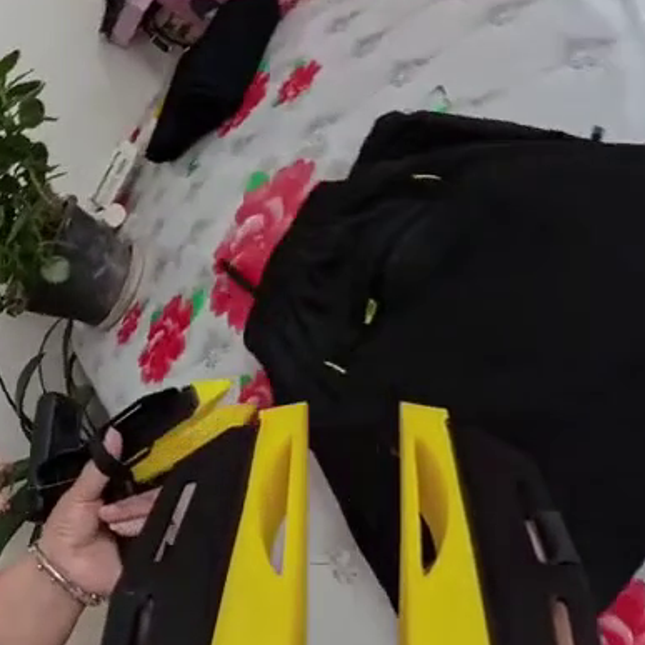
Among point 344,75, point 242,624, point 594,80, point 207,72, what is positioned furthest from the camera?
point 207,72

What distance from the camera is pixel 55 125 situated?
3.520 ft

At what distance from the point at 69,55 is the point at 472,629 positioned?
1426 millimetres

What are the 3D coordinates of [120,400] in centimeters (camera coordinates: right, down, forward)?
(-31.1, 11.2, 67.3)

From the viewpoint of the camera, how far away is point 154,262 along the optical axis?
2.596ft

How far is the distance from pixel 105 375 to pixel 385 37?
679mm

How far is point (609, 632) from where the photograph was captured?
0.541 feet

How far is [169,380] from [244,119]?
0.453 m

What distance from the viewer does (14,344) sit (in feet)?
3.415

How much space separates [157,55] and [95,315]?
0.817m

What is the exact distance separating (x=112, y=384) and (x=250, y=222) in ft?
1.214

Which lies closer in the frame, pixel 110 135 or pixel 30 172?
pixel 30 172

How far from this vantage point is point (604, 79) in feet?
0.984

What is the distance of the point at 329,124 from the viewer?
0.543 meters

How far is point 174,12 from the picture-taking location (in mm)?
967

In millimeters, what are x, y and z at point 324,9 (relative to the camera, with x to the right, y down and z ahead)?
(4, -551, 737)

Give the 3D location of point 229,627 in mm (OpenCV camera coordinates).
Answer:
(-14, 46, 60)

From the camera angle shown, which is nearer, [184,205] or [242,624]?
[242,624]

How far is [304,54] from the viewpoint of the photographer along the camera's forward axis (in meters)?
0.696

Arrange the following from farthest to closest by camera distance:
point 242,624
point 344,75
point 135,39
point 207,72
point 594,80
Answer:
point 135,39, point 207,72, point 344,75, point 594,80, point 242,624

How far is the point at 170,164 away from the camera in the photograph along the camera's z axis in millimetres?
965

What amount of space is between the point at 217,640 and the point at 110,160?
52.60 inches
